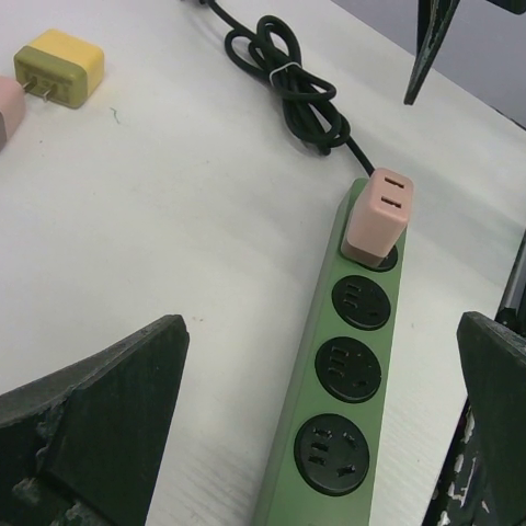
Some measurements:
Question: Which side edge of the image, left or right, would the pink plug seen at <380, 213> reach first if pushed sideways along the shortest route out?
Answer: right

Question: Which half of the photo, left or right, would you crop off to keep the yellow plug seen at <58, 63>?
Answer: right

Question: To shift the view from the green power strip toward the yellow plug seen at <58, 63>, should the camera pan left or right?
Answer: left

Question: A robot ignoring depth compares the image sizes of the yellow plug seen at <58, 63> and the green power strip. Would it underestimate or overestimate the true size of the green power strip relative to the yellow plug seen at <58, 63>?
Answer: overestimate

